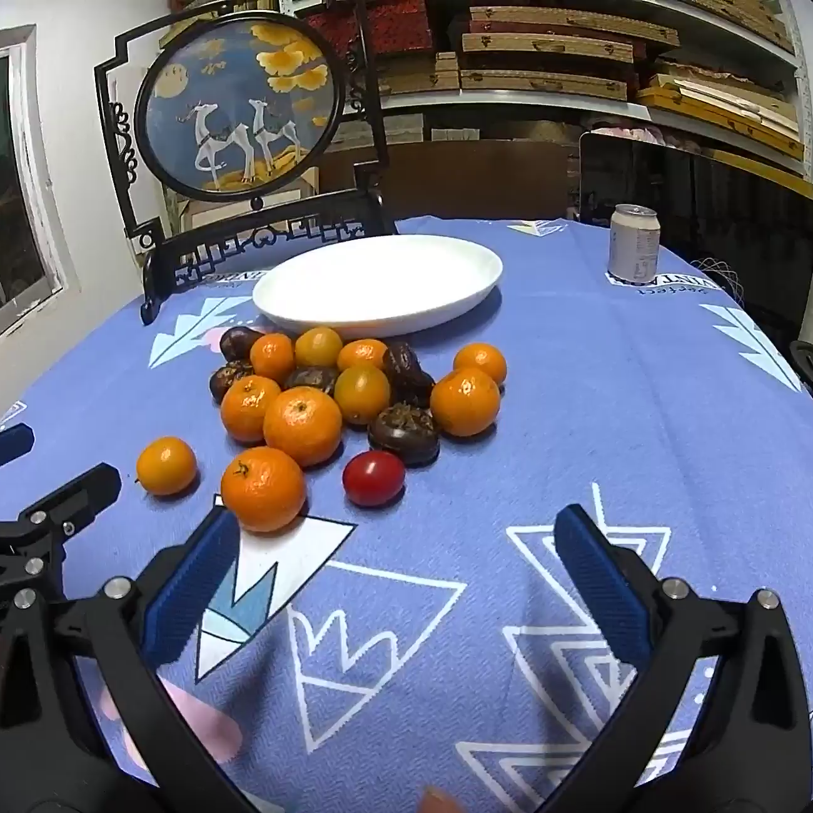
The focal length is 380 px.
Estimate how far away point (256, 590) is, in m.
0.16
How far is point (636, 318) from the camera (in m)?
0.32
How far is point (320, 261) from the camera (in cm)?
45.4
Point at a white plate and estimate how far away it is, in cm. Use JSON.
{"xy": [394, 283], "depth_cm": 41.0}
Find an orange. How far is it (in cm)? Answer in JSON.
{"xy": [262, 486], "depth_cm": 16.9}
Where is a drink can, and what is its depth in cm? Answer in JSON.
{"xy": [633, 252], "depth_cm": 36.2}
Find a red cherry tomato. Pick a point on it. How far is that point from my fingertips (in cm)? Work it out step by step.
Where the fingertips would meet: at (399, 503), depth ≈ 12.9 cm
Red cherry tomato: at (373, 475), depth ≈ 18.4 cm
Ahead = object depth − fingertip depth = 18.4 − 12.9 = 5.5 cm
Right of the fingertips ≈ -1.2 cm
Down from the fingertips ≈ 0.2 cm
Distance = √(ahead² + right² + down²) = √(5.5² + (-1.2)² + 0.2²) = 5.6 cm
